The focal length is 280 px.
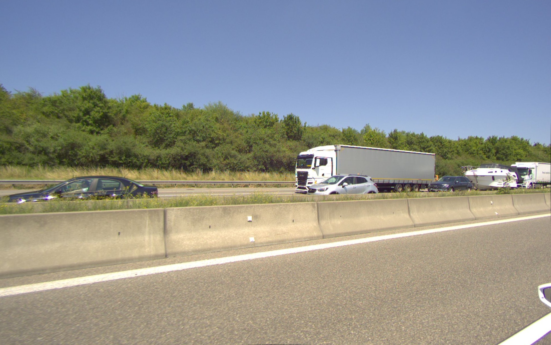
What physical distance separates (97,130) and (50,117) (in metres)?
4.98

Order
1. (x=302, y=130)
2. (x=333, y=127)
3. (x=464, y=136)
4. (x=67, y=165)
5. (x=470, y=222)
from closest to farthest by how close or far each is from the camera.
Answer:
(x=470, y=222) < (x=67, y=165) < (x=302, y=130) < (x=333, y=127) < (x=464, y=136)

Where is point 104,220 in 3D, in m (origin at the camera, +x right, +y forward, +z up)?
(-2.83, 4.63, -0.73)

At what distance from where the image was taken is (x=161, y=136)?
3605 centimetres

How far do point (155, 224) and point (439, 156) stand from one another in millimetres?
76689

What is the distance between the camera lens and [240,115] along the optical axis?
2009 inches

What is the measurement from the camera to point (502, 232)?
753 centimetres

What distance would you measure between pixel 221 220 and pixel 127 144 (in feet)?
101

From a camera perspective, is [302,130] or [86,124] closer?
[86,124]

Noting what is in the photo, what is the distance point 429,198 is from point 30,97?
167 ft

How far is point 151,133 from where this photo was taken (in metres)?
37.0

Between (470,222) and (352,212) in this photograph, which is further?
(470,222)

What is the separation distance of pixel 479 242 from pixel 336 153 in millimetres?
17859

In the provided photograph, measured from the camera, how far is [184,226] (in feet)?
17.3

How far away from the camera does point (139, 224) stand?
4.91 metres

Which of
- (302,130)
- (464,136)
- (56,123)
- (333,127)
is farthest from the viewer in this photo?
(464,136)

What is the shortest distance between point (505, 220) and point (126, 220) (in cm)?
1123

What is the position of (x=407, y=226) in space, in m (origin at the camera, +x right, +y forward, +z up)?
(3.73, 8.12, -1.44)

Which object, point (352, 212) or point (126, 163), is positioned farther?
point (126, 163)

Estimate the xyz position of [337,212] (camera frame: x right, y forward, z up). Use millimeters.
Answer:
(1528, 7226, -928)

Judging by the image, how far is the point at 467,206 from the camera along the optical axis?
10.4 metres

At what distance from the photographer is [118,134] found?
117 ft

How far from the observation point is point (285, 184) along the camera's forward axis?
34525 millimetres
